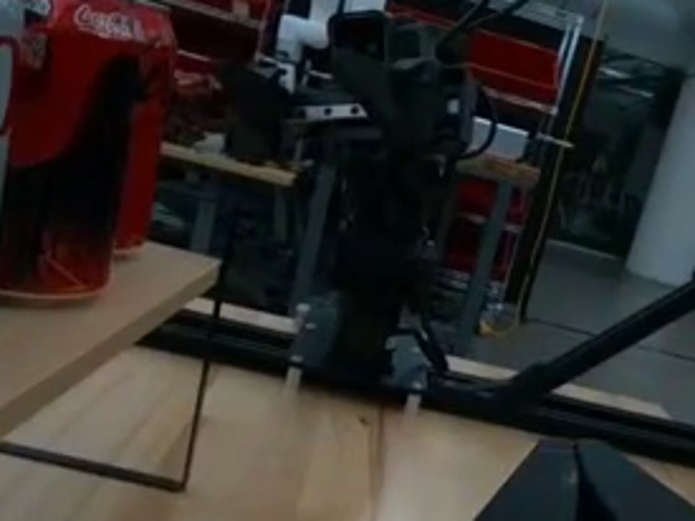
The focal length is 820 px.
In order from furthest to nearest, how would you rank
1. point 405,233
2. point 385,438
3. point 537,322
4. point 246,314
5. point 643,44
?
point 643,44
point 537,322
point 246,314
point 405,233
point 385,438

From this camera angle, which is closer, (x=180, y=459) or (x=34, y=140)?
(x=34, y=140)

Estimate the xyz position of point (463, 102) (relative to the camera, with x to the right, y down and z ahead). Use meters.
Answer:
(0.080, -0.106, 0.560)

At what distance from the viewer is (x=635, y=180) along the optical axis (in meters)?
4.929

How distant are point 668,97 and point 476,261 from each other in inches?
92.92

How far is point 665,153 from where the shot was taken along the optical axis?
4906mm

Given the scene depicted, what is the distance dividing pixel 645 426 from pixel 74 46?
2.096 feet

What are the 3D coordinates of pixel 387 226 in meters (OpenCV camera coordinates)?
(0.037, -0.028, 0.705)

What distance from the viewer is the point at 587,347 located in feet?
2.468

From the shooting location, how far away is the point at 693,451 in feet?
2.399

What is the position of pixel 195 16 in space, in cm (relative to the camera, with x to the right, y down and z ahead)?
(-61.2, -102.0, 374.2)

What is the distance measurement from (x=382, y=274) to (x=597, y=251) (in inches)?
179.90

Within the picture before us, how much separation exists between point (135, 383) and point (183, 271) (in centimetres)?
24.9

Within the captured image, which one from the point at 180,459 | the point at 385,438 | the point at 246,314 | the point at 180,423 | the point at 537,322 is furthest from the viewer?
the point at 537,322

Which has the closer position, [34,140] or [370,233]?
[34,140]

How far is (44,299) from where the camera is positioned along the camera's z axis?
0.351m

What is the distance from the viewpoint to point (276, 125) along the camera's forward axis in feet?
1.920

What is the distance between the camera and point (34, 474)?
50.0cm

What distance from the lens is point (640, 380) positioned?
3.591 m

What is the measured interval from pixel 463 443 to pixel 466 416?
6.5 centimetres

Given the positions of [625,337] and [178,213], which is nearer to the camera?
[625,337]

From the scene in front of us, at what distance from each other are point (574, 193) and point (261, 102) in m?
4.656

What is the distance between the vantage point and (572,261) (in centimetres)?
500.8
